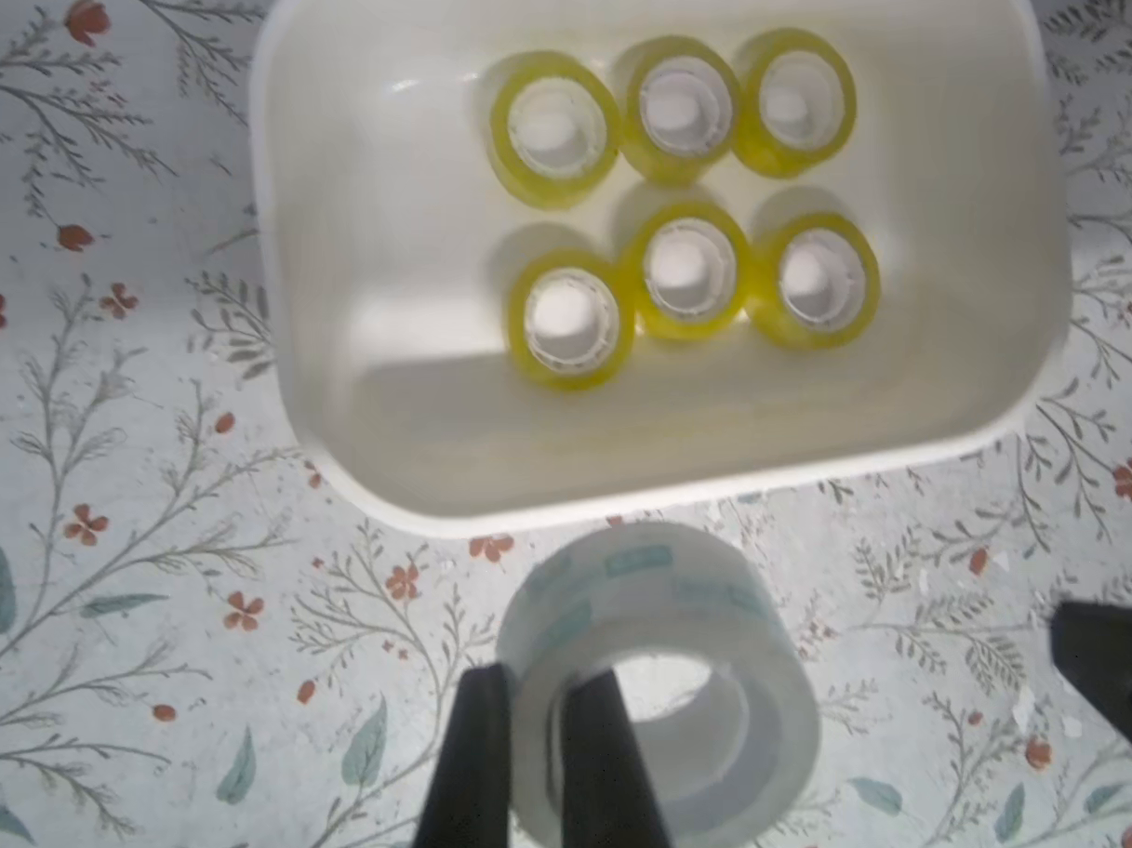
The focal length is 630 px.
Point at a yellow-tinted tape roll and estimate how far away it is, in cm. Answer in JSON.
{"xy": [805, 328], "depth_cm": 23.9}
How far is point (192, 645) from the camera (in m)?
0.229
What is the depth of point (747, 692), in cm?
9.1
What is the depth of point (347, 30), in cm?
20.3
